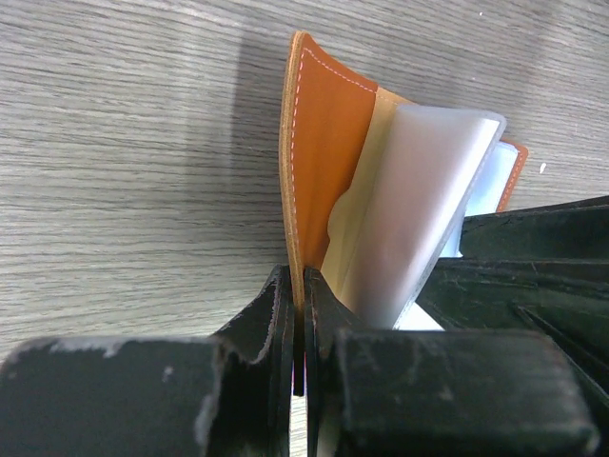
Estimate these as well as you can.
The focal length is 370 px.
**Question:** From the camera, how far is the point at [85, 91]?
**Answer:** About 4.3 inches.

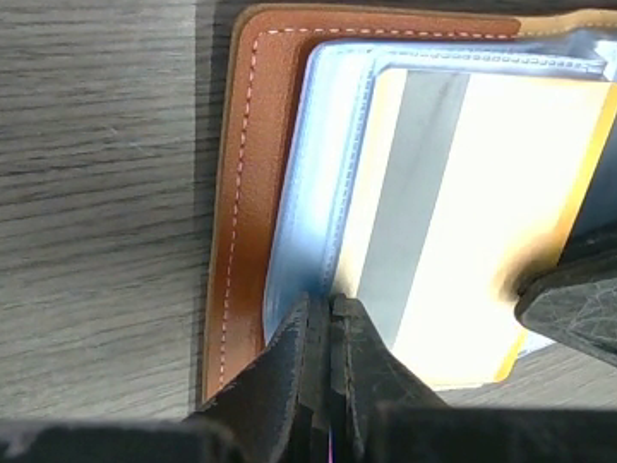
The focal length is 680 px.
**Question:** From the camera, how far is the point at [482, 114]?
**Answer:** About 5.1 inches.

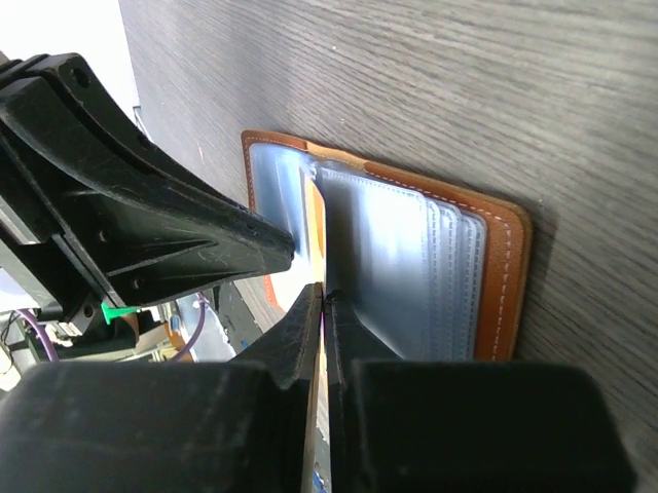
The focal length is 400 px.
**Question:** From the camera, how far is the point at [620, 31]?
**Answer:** About 2.5 inches.

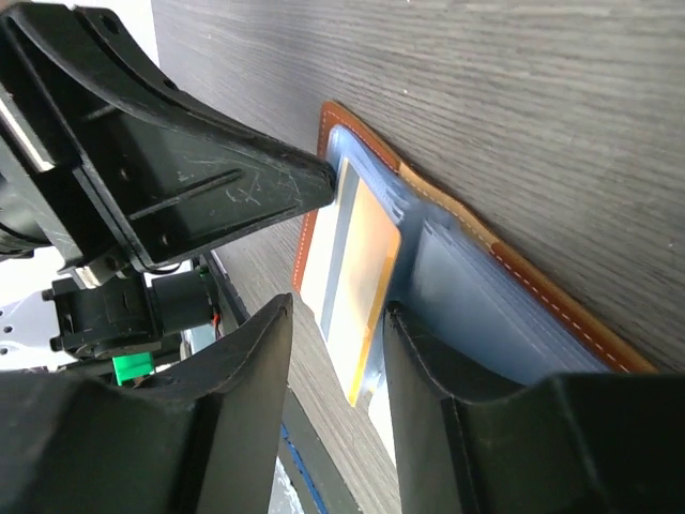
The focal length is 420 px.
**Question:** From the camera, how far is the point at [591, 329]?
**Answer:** About 3.6 inches.

